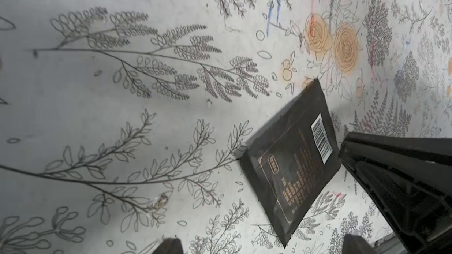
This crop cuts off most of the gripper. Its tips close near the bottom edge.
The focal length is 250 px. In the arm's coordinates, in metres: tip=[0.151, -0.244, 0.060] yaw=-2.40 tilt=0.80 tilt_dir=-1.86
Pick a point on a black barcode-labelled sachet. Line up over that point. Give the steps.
Black barcode-labelled sachet: at (324, 146)
Going straight down, the gripper lands at: (196, 201)
Gap right in the picture ≈ 0.108 m
Gap up in the picture ≈ 0.013 m
Picture right, in the arm's axes = (cos(yaw), sin(yaw)) = (cos(-2.40), sin(-2.40)) = (-0.737, -0.675)
Picture up, in the arm's axes = (-sin(yaw), cos(yaw)) = (0.675, -0.737)
Move = gap right × picture right + gap up × picture up = 0.108 × (-0.737, -0.675) + 0.013 × (0.675, -0.737) = (-0.071, -0.082) m
Target = tip + move = (0.151, -0.244) + (-0.071, -0.082) = (0.080, -0.326) m
Distance to move = √((-0.071)² + (-0.082)²) = 0.108 m
Lined up to begin with (within 0.02 m)? 0.108 ≥ 0.02, so no
